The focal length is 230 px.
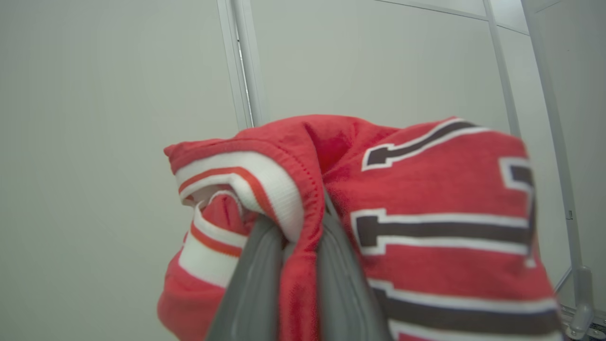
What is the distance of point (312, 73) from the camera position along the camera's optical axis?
0.54 metres

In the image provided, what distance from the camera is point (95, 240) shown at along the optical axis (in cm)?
35.6

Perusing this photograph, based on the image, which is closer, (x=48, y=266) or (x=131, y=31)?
(x=48, y=266)

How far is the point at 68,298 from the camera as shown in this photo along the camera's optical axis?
33.2 cm

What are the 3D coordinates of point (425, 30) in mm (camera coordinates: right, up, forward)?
(384, 421, 697)

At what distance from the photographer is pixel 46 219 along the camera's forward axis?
33.2cm

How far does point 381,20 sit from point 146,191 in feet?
2.33

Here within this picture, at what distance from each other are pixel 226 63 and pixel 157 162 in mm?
235

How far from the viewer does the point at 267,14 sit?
0.51 m

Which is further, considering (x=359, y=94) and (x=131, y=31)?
(x=359, y=94)

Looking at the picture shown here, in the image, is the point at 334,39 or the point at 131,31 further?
the point at 334,39

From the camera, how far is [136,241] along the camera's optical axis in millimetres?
378

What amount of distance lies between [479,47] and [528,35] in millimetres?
327

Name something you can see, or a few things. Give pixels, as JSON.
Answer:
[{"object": "red jersey", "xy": [426, 199]}]

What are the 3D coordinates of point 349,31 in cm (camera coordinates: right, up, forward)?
(12.4, 34.9, 59.3)

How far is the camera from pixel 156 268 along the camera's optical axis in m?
0.39

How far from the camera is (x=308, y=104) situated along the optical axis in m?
0.53

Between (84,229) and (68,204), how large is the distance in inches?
1.79
